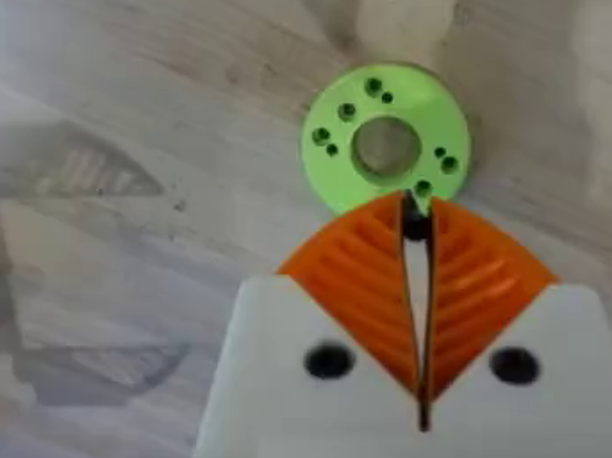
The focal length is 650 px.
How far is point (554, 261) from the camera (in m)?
0.381
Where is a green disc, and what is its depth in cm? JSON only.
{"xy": [386, 91], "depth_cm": 32.9}
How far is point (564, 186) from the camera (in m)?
0.365
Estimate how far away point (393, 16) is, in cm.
33.4
